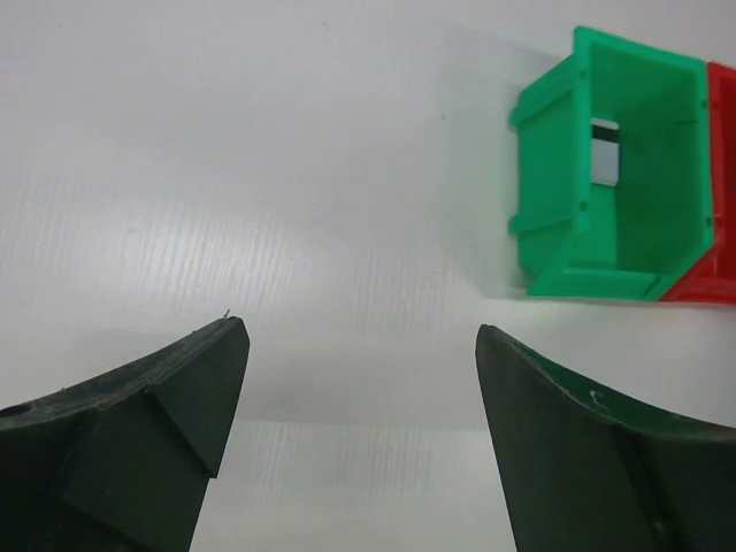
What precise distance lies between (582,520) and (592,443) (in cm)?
1.5

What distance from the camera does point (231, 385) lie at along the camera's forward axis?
0.134 metres

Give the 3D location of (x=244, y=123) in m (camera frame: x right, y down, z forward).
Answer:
(-0.088, -0.107, 0.306)

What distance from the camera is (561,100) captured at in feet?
1.020

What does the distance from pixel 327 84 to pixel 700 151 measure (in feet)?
0.908

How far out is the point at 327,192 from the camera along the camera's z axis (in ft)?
1.047

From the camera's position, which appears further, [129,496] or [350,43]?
[350,43]

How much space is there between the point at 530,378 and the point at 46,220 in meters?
0.291

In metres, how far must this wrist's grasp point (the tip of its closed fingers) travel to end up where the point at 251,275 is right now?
0.169

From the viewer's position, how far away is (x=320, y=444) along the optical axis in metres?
0.304

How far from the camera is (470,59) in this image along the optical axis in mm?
366

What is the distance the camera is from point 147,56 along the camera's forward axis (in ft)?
0.954

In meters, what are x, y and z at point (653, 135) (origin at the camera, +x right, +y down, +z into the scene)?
(0.229, -0.118, 0.363)

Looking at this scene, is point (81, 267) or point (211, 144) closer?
point (81, 267)

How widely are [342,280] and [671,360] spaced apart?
1.028 ft

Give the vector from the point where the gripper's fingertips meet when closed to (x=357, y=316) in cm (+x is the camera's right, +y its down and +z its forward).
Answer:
(-0.7, 0.9, 16.9)

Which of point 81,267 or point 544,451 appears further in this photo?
point 81,267

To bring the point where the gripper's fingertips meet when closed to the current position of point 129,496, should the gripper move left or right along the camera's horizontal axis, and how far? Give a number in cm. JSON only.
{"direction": "left", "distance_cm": 3.9}

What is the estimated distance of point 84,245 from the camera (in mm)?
271

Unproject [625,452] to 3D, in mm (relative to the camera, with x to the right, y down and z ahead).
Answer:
(33, 23, 59)

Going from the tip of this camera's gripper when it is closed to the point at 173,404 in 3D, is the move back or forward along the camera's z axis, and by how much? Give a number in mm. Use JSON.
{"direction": "back", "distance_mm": 53}

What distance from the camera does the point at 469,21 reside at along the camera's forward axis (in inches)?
14.52

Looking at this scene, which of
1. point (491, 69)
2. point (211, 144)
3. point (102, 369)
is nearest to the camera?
point (102, 369)

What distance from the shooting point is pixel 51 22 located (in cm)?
27.6

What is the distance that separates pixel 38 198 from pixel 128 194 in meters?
0.049

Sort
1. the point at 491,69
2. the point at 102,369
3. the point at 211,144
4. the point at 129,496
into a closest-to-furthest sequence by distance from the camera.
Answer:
the point at 129,496, the point at 102,369, the point at 211,144, the point at 491,69

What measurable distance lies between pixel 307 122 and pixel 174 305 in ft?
0.507
